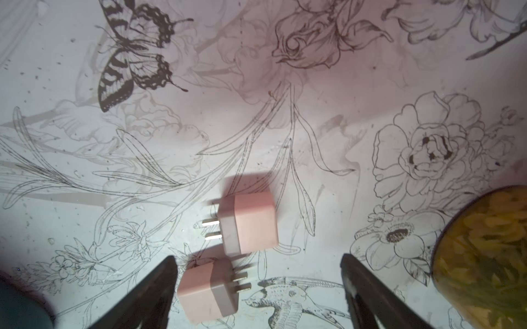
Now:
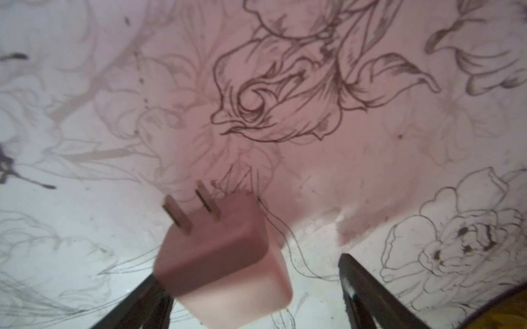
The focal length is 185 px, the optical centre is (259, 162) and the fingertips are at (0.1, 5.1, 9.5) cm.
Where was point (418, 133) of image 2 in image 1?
[385, 66]
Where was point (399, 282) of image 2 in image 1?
[387, 182]
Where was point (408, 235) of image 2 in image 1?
[388, 140]
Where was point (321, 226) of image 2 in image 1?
[331, 128]
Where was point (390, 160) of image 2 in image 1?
[370, 83]
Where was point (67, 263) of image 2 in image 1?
[181, 144]
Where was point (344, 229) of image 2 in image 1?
[346, 131]
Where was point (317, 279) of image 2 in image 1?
[330, 172]
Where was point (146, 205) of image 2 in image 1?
[232, 105]
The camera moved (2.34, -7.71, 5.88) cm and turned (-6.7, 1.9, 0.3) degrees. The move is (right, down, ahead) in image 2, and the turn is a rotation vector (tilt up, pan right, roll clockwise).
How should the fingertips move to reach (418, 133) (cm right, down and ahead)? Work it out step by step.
Same point in image 1: (385, 66)
Lens distortion: small, but non-square pixels can throw off triangulation
Depth ~ 8.4 cm
Right of the camera = (x - centre x) * depth / focal length = (418 - 259) * 8.4 / 185 = 7.2 cm
Down from the camera = (y - centre y) * depth / focal length = (133 - 162) * 8.4 / 185 = -1.3 cm
From the fingertips = (right, down, depth) - fingertips = (7.2, -1.3, 8.4) - (0.1, 5.1, 9.5) = (7.1, -6.4, -1.1) cm
Would the fingertips close on that exact spot? no
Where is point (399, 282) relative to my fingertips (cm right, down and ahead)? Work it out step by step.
Same point in image 1: (387, 182)
Lens distortion: small
Without the rotation = (387, 182) rotated by (6.7, -1.9, -0.3) degrees = (378, 159)
Disparity in y = 159 - 282 = -123 px
Pixels from centre = 159 - 162 = -3 px
Depth = (focal length * move down - pixels from centre * move ahead) / disparity = (185 * (-7.71) - (-3) * 5.88) / (-123) = (-1426.35 - (-17.64)) / (-123) = -1408.71 / (-123) = 11.5 cm
Right of the camera ~ 8.7 cm
Down from the camera ~ 7.0 cm
From the fingertips = (right, down, depth) - fingertips = (8.7, 7.0, 11.5) - (0.1, 5.1, 9.5) = (8.6, 1.9, 2.0) cm
Would the fingertips close on that exact spot? no
